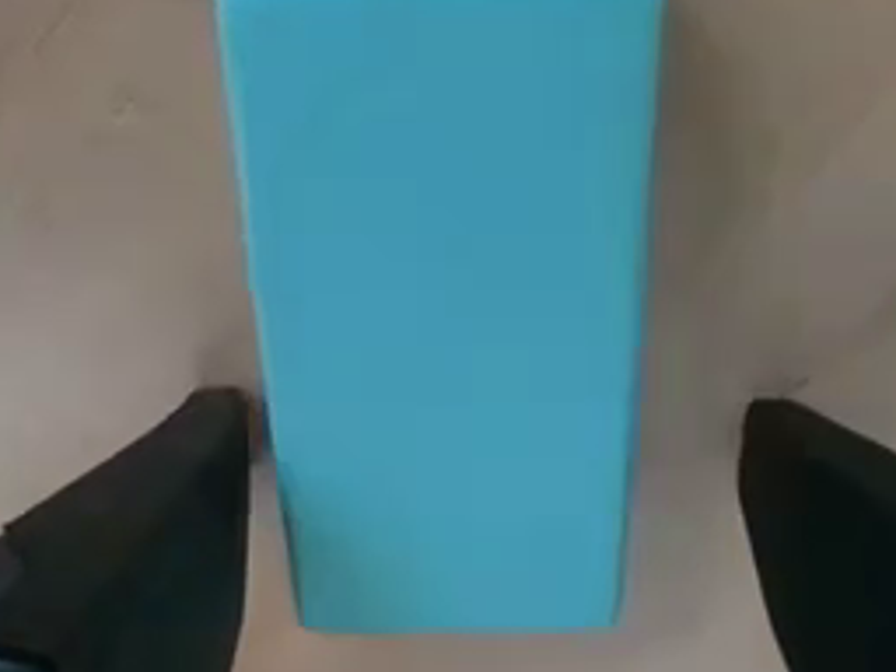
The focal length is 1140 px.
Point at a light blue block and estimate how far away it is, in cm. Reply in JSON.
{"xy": [435, 40], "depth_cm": 7.6}
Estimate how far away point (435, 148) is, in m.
0.080
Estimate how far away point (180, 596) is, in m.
0.082
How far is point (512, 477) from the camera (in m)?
0.094
